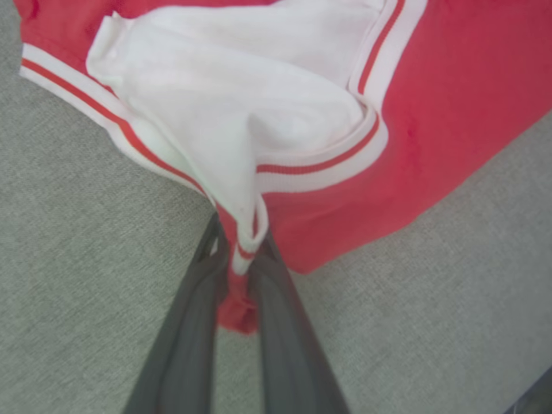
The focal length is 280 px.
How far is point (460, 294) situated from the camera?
0.500 ft

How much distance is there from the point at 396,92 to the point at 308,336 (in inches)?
4.76

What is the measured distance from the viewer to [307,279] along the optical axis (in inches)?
5.39

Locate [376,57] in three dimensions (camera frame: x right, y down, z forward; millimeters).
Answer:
(47, -71, 133)

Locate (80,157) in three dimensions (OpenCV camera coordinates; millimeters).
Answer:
(-92, -23, 123)

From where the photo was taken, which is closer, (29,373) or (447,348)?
(29,373)

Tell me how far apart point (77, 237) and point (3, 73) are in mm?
93

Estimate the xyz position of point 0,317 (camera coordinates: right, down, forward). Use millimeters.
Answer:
(-128, 52, 116)

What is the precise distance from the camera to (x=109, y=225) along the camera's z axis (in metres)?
0.12

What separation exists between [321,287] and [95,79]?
142 millimetres

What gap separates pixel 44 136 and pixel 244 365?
0.14m

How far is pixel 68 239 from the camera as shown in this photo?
0.397 feet

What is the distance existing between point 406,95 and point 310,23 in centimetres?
5.6

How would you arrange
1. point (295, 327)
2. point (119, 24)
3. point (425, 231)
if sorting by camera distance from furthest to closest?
point (425, 231), point (119, 24), point (295, 327)

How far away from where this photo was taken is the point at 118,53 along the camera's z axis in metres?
0.11

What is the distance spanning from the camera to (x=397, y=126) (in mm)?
136

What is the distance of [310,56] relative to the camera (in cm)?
12.7

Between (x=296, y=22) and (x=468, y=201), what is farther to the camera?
(x=468, y=201)

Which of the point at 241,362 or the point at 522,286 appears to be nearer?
the point at 241,362

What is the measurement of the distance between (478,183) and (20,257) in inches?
8.96

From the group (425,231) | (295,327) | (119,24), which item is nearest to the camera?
(295,327)

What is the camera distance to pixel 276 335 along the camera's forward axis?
64 mm

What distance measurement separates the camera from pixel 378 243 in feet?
0.47
